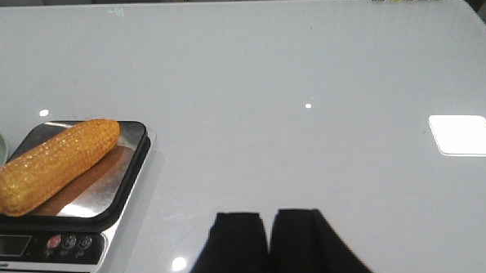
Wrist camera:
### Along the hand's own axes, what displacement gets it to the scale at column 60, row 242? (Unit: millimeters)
left: 182, down: 150, forward: 206

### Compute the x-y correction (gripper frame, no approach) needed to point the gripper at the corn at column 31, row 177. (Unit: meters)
left: 0.208, down: 0.096

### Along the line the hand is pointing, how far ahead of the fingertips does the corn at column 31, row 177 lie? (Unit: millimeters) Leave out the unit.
226

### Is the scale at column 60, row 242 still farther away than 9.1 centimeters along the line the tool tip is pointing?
yes

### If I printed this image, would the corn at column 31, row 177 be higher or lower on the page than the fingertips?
higher

